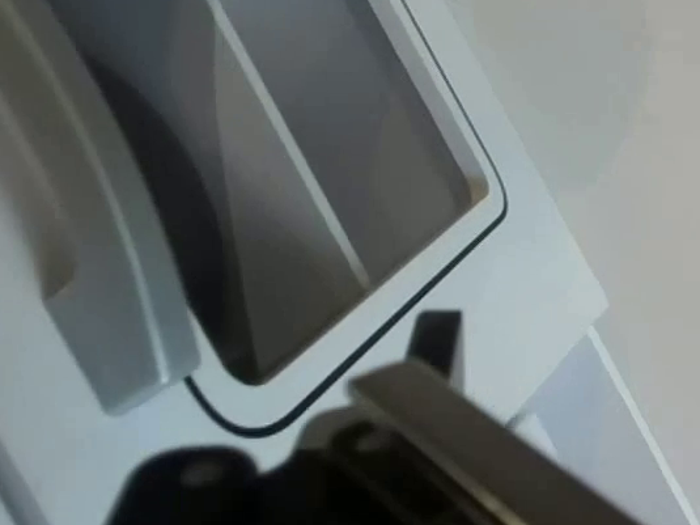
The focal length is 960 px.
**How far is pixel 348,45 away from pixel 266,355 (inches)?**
Straight-line distance, pixel 348,45 to pixel 266,355: 6.4 inches.

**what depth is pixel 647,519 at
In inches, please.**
From the lens, pixel 647,519 is about 17.2 inches away.

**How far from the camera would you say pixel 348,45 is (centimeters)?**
Measured from the camera, pixel 348,45 is 38.4 centimeters away.

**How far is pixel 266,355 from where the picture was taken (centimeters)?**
The distance from the camera to pixel 266,355 is 26.6 centimeters.

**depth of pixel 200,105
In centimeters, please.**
From the viewpoint of this photo, pixel 200,105 is 31.0 centimeters away.

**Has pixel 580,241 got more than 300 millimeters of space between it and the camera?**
Yes

